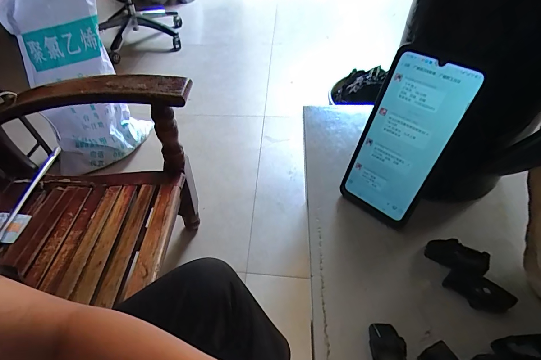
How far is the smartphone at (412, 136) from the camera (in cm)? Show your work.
Opposite edges: (448, 61), (371, 214)
Real span across the line of sight ≈ 16.8 cm
Apparent span = sqrt((448 - 371)^2 + (214 - 61)^2) = 171 px
Focal length ≈ 330 px
Distance = focal length * real span / apparent span = 330 * 16.8 / 171 = 32.4 cm
